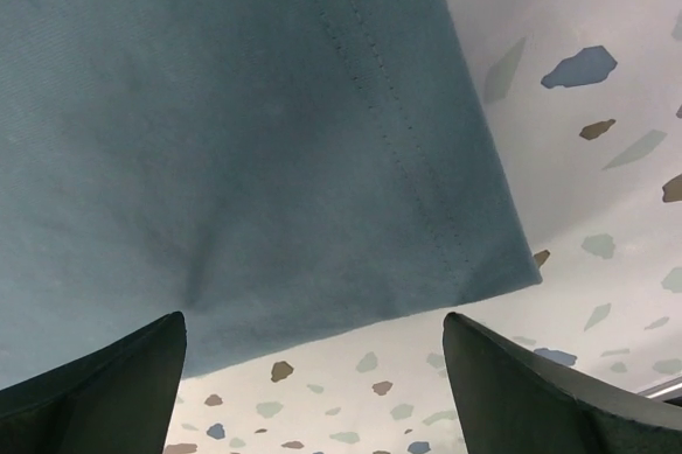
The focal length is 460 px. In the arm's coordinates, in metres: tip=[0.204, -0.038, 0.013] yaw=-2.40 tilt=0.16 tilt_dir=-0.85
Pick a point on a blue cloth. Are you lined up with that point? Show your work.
Blue cloth: pixel (259, 159)
Spot straight below the gripper: (313, 302)
Error right in the image ≈ -0.013 m
Error up in the image ≈ 0.054 m
Image right, in the arm's axes = (cos(yaw), sin(yaw)) = (cos(-2.40), sin(-2.40)) = (-0.737, -0.675)
Image up, in the arm's axes = (-sin(yaw), cos(yaw)) = (0.675, -0.737)
Move = error right × image right + error up × image up = -0.013 × (-0.737, -0.675) + 0.054 × (0.675, -0.737) = (0.046, -0.031) m
Goal = tip + move = (0.204, -0.038) + (0.046, -0.031) = (0.250, -0.069) m
Length of the move = √(0.046² + (-0.031)²) = 0.055 m
Lined up (within 0.02 m)? 0.055 ≥ 0.02, so no
